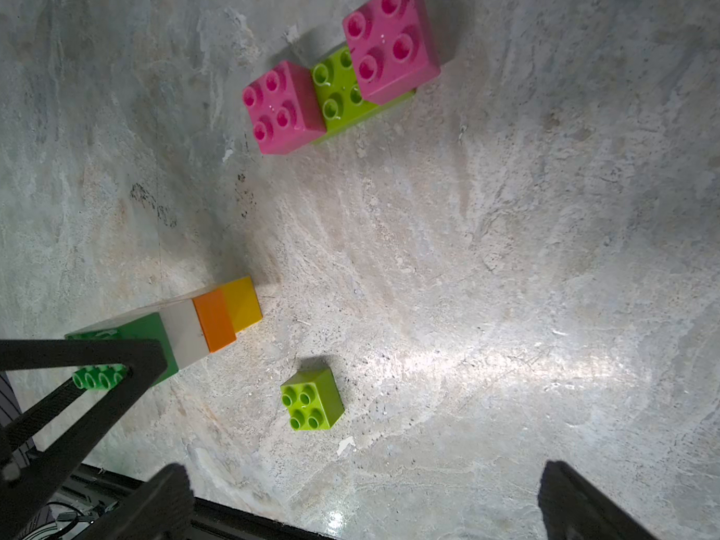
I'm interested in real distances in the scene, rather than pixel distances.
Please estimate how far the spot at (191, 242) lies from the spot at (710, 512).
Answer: They're about 33.6 cm apart.
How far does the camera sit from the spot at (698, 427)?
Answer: It's roughly 15.1 cm from the lens.
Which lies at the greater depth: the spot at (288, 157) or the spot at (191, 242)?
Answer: I'd go with the spot at (191, 242).
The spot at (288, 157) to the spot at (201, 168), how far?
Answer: 7.7 cm or so.
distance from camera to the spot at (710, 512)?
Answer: I'd say 15.6 cm.
